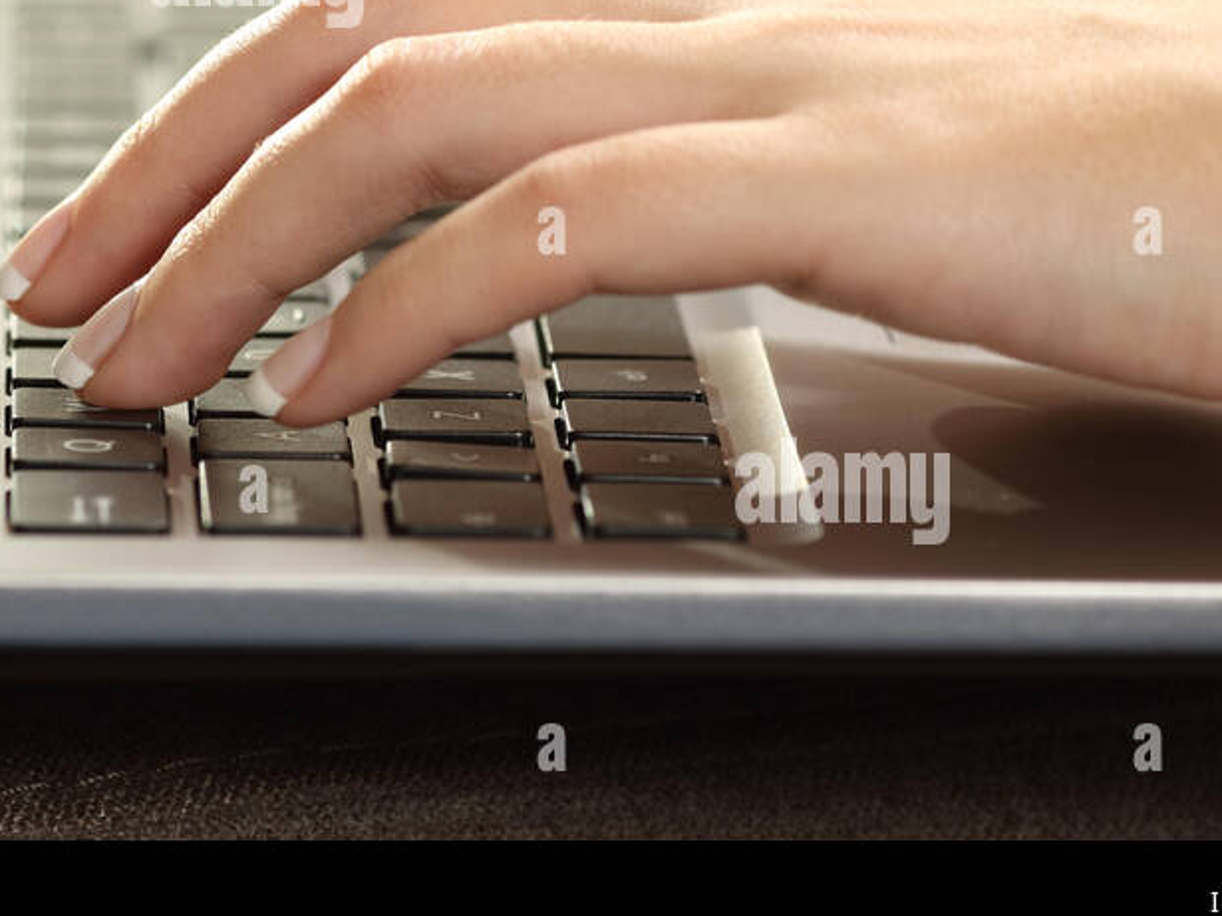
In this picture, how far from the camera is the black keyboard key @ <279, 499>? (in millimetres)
~366 mm
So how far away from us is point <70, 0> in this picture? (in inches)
~20.7 in
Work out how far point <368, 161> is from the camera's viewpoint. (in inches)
~15.2 in
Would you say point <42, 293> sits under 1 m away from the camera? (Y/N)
Y
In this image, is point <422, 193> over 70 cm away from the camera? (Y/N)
N
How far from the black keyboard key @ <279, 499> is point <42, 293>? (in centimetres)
~4.6 cm
